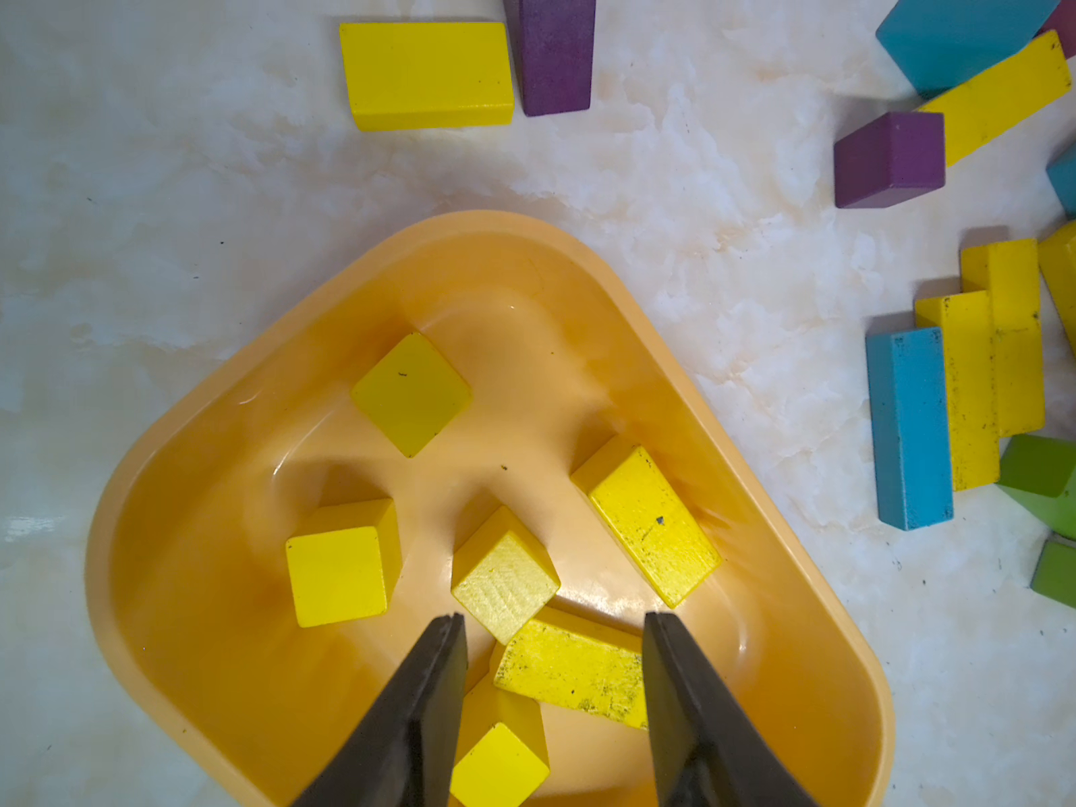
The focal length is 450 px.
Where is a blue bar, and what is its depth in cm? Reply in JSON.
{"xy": [906, 355], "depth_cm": 21.4}
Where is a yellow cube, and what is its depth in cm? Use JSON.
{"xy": [344, 549], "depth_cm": 15.2}
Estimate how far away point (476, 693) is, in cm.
18.5
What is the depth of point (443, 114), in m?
0.171
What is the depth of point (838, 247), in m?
0.220
